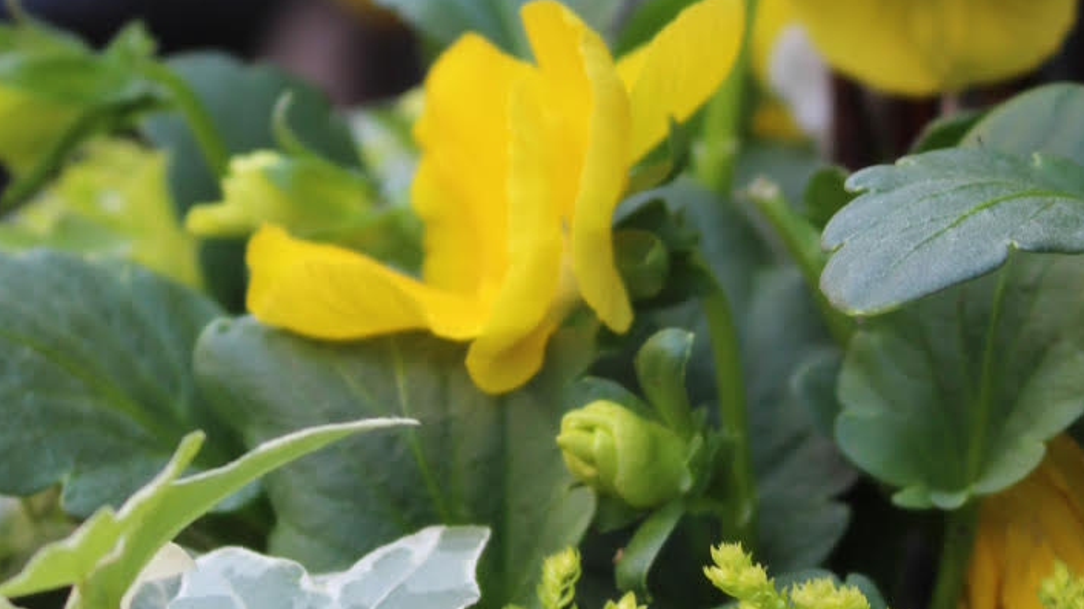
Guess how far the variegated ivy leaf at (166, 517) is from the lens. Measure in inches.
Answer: 16.7 inches
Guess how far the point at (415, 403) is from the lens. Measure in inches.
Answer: 18.8 inches
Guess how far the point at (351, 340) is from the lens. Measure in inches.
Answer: 18.9 inches
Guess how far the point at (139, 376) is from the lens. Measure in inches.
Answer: 19.2 inches
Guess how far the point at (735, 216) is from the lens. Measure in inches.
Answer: 19.9 inches
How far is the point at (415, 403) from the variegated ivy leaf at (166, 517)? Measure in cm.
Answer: 5.9 centimeters
